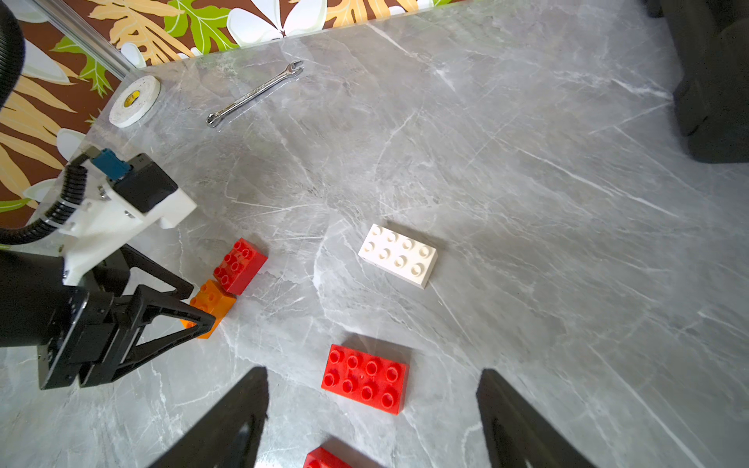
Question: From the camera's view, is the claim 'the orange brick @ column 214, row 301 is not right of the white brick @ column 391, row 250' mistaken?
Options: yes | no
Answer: no

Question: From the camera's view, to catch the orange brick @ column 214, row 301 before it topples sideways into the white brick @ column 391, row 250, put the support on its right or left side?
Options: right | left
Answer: right

